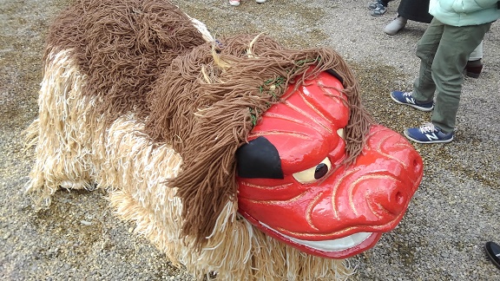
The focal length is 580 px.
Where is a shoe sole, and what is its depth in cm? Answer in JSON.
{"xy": [426, 142], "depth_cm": 282.9}
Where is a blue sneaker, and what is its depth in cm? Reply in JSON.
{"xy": [428, 134], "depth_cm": 283.6}
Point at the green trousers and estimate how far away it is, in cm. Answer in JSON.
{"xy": [444, 68], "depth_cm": 269.5}
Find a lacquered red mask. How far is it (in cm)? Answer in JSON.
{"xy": [320, 178], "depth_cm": 162.1}
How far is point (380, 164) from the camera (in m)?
1.62
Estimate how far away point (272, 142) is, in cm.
157.9
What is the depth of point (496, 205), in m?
2.48
